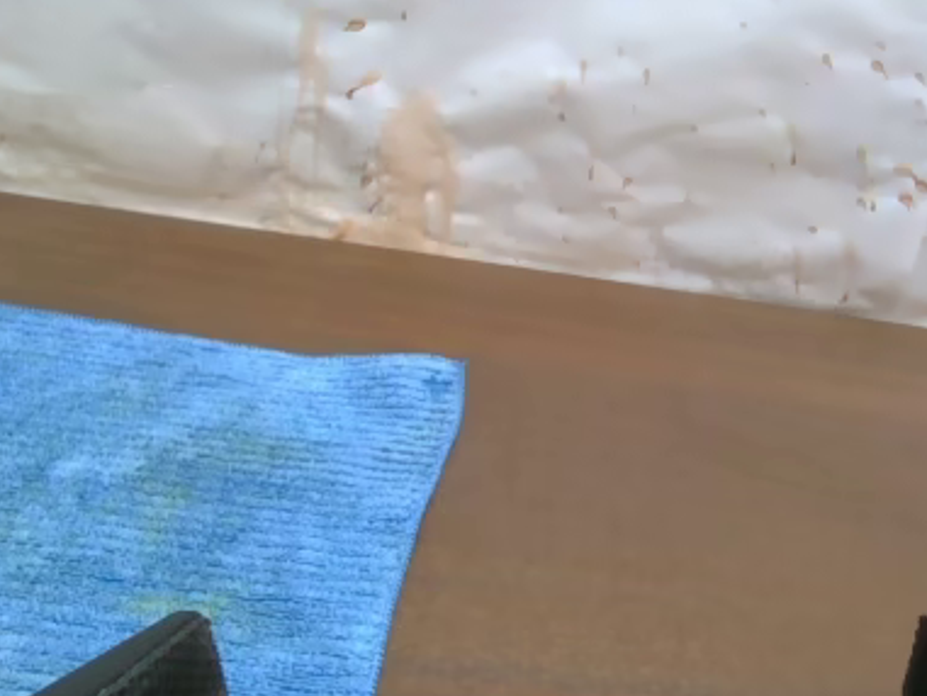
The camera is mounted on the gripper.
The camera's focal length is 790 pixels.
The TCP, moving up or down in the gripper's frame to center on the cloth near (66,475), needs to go 11.8 centimetres down.
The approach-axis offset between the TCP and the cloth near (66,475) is 19.8 centimetres.
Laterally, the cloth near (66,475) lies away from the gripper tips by 22.0 centimetres left.
